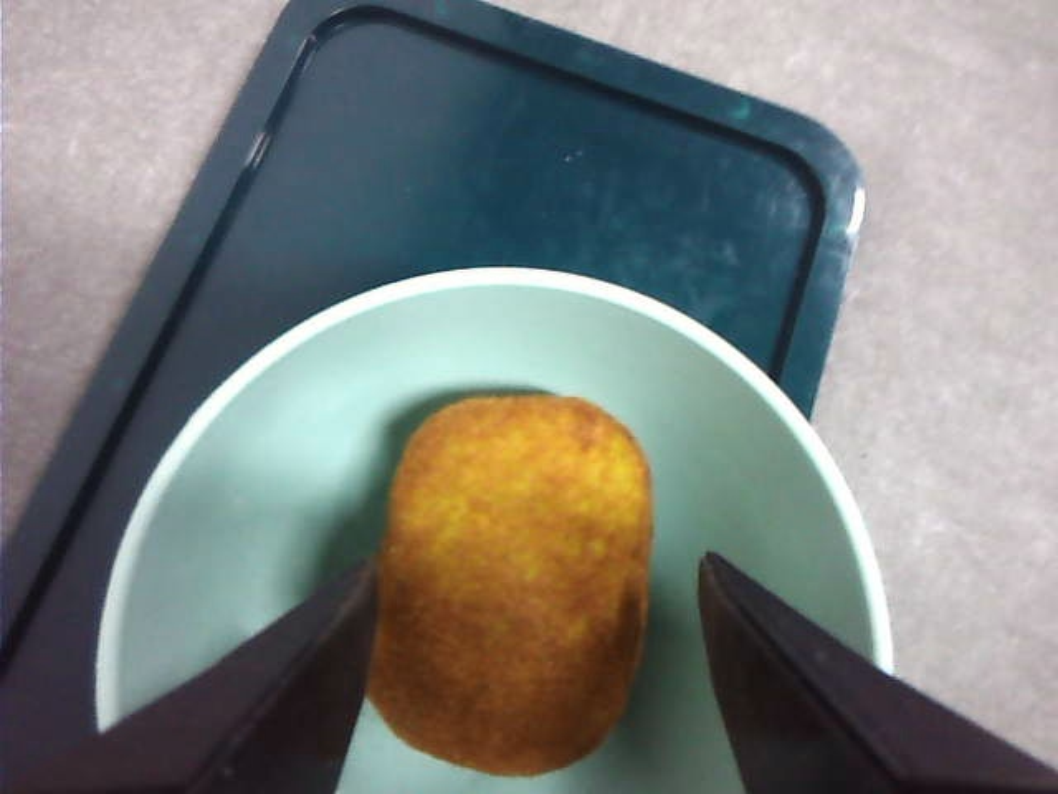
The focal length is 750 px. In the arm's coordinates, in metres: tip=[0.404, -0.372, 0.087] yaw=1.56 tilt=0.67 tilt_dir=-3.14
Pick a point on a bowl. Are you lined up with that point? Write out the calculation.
Bowl: pixel (262, 500)
Going straight down, the gripper lands at: (547, 581)
Error right in the picture ≈ -0.055 m
Error up in the picture ≈ 0.016 m
Picture right, in the arm's axes = (cos(yaw), sin(yaw)) = (cos(1.56), sin(1.56)) = (0.011, 1.000)
Picture up, in the arm's axes = (-sin(yaw), cos(yaw)) = (-1.000, 0.011)
Move = error right × picture right + error up × picture up = -0.055 × (0.011, 1.000) + 0.016 × (-1.000, 0.011) = (-0.017, -0.055) m
Goal = tip + move = (0.404, -0.372) + (-0.017, -0.055) = (0.387, -0.427) m
Length of the move = √((-0.017)² + (-0.055)²) = 0.058 m
Lined up (within 0.02 m)? 0.058 ≥ 0.02, so no
